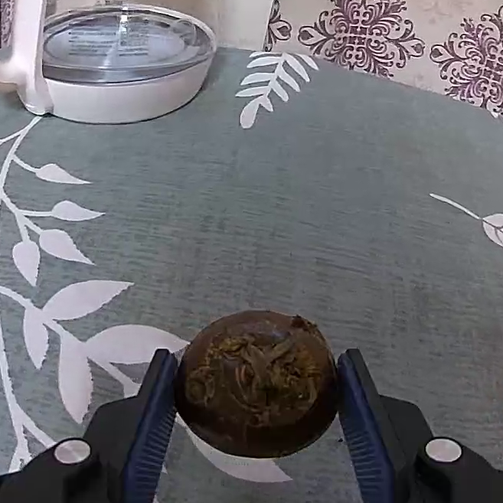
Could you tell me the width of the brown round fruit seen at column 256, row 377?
4.0 cm
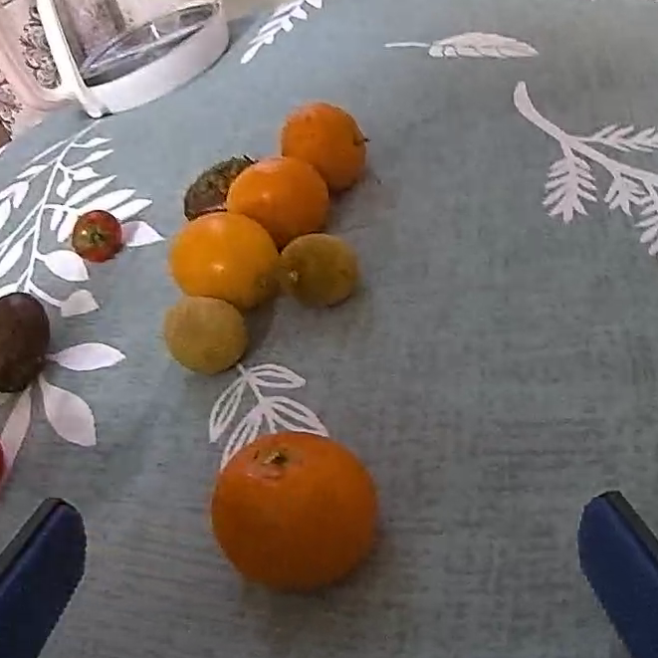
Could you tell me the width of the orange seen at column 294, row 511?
3.9 cm
